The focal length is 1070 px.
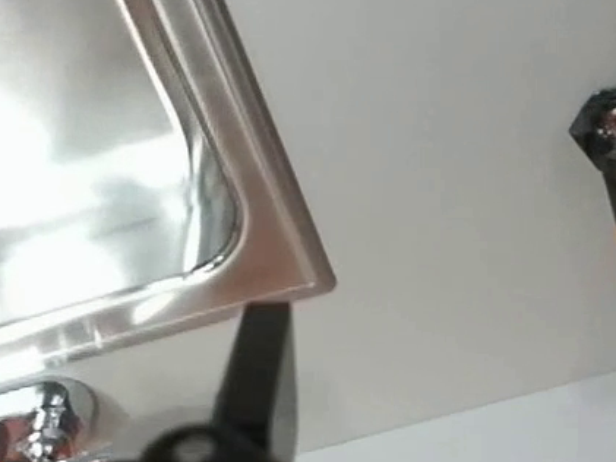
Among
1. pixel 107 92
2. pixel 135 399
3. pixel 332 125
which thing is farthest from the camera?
pixel 135 399

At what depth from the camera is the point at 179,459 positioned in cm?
11.5

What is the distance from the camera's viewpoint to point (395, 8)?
0.523 metres

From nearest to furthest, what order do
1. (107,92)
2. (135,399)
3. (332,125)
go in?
1. (332,125)
2. (107,92)
3. (135,399)

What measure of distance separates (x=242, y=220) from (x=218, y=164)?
34 millimetres

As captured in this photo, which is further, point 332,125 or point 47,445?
point 47,445

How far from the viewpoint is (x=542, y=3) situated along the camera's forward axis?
522 mm

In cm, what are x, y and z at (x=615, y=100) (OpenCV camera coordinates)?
(15.9, -6.8, 54.6)

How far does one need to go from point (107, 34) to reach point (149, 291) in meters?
0.148

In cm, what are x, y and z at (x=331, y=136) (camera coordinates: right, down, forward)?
(1.3, -5.0, 56.6)

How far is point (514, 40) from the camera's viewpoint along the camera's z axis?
533mm

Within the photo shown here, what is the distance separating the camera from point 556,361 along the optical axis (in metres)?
0.664

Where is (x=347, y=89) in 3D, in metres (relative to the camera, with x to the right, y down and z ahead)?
(0.021, -0.072, 0.549)

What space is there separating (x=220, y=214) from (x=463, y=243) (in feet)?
0.457

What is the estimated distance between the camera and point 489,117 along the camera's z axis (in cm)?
56.0

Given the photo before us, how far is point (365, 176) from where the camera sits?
0.581 meters

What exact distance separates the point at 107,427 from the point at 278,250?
0.179m

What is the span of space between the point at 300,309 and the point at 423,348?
82 millimetres

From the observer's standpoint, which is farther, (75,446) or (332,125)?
(75,446)

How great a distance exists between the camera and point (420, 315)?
0.639 m

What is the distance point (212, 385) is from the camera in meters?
0.668

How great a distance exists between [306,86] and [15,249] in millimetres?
239

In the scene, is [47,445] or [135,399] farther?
[135,399]
